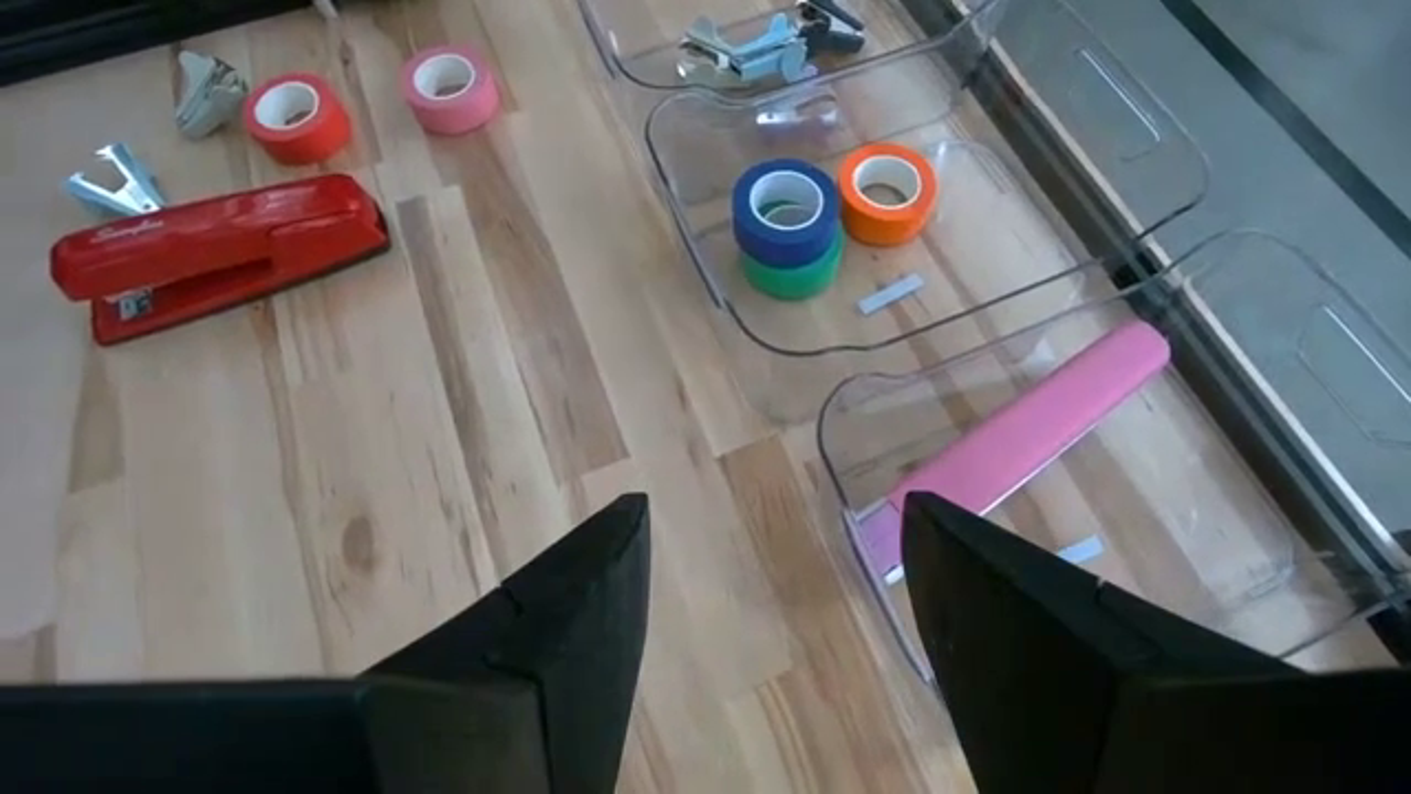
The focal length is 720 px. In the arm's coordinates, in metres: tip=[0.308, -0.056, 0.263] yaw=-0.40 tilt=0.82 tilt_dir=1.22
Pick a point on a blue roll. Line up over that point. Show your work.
Blue roll: pixel (785, 201)
Going straight down, the gripper lands at: (767, 683)
Error right in the picture ≈ 0.018 m
Error up in the picture ≈ 0.258 m
Picture right, in the arm's axes = (cos(yaw), sin(yaw)) = (cos(-0.40), sin(-0.40)) = (0.921, -0.389)
Picture up, in the arm's axes = (-sin(yaw), cos(yaw)) = (0.389, 0.921)
Move = error right × picture right + error up × picture up = 0.018 × (0.921, -0.389) + 0.258 × (0.389, 0.921) = (0.117, 0.231) m
New position = tip + move = (0.308, -0.056) + (0.117, 0.231) = (0.425, 0.175) m
Length of the move = √(0.117² + 0.231²) = 0.259 m
Lined up to begin with (within 0.02 m)? 0.259 ≥ 0.02, so no
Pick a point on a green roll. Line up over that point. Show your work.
Green roll: pixel (785, 283)
Going straight down, the gripper lands at: (767, 683)
Error right in the picture ≈ 0.017 m
Error up in the picture ≈ 0.222 m
Picture right, in the arm's axes = (cos(yaw), sin(yaw)) = (cos(-0.40), sin(-0.40)) = (0.921, -0.389)
Picture up, in the arm's axes = (-sin(yaw), cos(yaw)) = (0.389, 0.921)
Move = error right × picture right + error up × picture up = 0.017 × (0.921, -0.389) + 0.222 × (0.389, 0.921) = (0.102, 0.198) m
New position = tip + move = (0.308, -0.056) + (0.102, 0.198) = (0.410, 0.142) m
Length of the move = √(0.102² + 0.198²) = 0.223 m
Lined up to begin with (within 0.02 m)? 0.223 ≥ 0.02, so no
